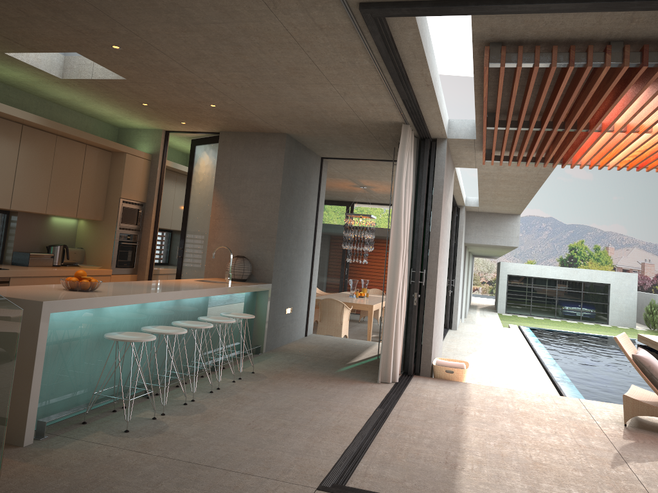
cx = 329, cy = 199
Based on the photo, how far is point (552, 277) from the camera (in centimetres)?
3030

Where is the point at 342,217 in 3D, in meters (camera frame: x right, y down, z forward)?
(0.39, 0.56, 16.75)

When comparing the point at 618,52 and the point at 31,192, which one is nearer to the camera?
the point at 618,52

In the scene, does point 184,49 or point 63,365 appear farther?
point 184,49

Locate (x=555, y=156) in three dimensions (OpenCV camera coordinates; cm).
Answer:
(289, -54, 724)

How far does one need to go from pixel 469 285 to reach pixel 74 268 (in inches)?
932

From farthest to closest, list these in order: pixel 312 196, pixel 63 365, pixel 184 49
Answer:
pixel 312 196 → pixel 184 49 → pixel 63 365

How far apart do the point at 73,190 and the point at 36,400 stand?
3.95 m

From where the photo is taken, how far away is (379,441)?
4329 millimetres

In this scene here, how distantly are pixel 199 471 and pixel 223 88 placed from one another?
3.68 metres

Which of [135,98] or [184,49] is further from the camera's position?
[135,98]

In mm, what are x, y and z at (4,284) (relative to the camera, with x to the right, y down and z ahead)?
(-3344, 879, 5857)

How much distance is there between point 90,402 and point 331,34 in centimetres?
326

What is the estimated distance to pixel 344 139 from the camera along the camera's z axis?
7.85m

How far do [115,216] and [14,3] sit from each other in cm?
394

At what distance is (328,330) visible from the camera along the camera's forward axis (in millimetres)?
10321

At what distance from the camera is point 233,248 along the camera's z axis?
778cm

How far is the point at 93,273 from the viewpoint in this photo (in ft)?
23.5

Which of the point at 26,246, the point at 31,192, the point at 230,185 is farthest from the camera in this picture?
the point at 230,185

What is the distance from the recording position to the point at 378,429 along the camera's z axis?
14.9 feet

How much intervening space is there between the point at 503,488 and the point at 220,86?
4.30 m

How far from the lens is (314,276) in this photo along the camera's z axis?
9495 mm

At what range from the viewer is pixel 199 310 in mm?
6011
